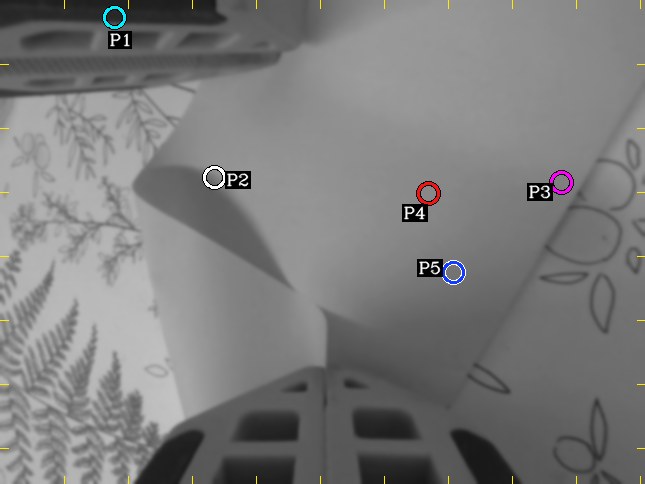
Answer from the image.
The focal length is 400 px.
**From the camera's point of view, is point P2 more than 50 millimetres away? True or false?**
True.

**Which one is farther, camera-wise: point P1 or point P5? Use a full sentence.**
From the camera's viewpoint, the farther of point P1 and point P5 is point P5.

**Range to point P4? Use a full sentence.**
In this image, the depth of point P4 is roughly 84 millimetres.

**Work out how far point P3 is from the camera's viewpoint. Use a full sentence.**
Relative to the camera, point P3 sits at a depth of 75 millimetres.

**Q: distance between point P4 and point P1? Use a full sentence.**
The Euclidean distance from point P4 to point P1 measures 63 millimetres.

